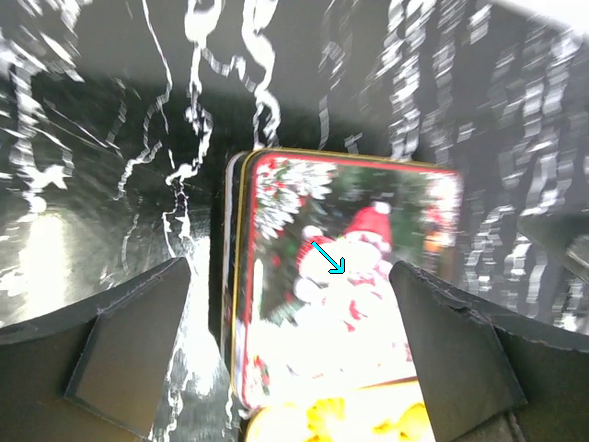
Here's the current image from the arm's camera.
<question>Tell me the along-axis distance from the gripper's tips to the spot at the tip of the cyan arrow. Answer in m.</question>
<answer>0.053 m</answer>
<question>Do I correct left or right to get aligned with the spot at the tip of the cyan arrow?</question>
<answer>Right</answer>
